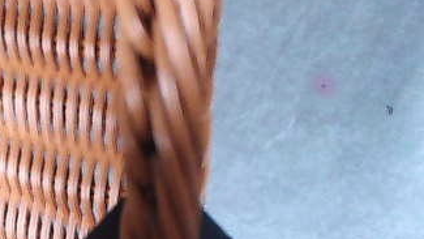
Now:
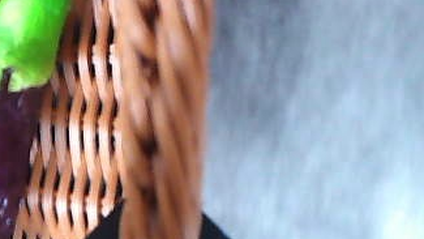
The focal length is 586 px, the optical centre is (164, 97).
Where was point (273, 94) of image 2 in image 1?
out of view
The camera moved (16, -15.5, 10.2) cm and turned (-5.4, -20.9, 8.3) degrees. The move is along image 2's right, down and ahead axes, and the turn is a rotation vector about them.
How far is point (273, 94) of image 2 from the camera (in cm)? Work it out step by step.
Same point in image 1: out of view, so can't triangulate
Estimated depth ~ 15.5 cm
